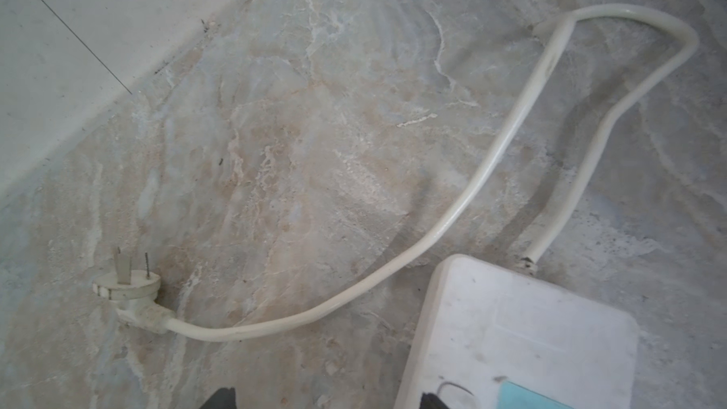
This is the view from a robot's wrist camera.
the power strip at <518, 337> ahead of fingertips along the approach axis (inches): 0.9
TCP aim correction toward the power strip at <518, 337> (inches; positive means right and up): (3.2, 0.1)
